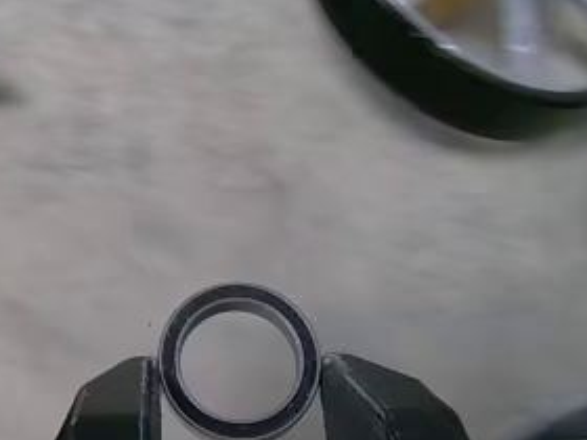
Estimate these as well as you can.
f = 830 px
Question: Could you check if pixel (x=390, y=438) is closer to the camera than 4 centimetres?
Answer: No

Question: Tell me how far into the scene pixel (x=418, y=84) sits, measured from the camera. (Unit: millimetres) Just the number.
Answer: 171

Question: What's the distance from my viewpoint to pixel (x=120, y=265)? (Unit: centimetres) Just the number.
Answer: 15.9

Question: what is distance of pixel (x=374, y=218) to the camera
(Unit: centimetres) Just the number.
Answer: 17.6

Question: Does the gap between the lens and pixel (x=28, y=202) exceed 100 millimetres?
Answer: Yes

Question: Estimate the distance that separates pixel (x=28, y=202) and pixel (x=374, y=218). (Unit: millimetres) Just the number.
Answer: 71

